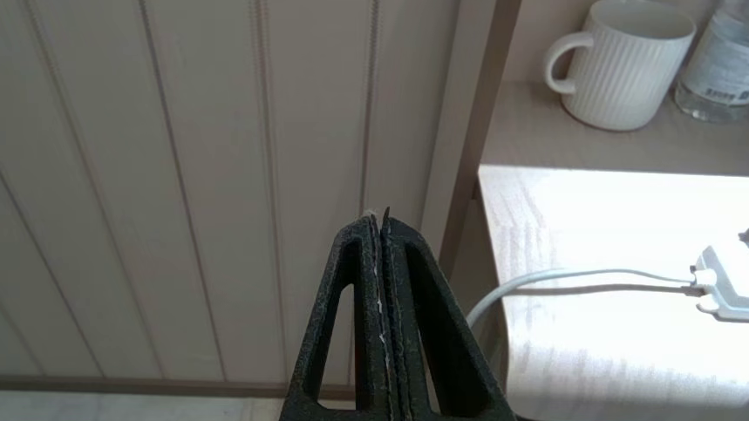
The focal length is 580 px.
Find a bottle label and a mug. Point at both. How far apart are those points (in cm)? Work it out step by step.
Bottle label: pixel (731, 67), depth ≈ 57.1 cm
Mug: pixel (635, 69), depth ≈ 54.9 cm
Offset across the image ≈ 10.6 cm
Depth offset = 57.1 - 54.9 = 2.2 cm
Distance = √(offset across the image² + depth offset²) = √(10.6² + 2.2²) = 10.8 cm
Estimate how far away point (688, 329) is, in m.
0.426
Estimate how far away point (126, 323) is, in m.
1.107
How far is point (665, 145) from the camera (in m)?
0.588
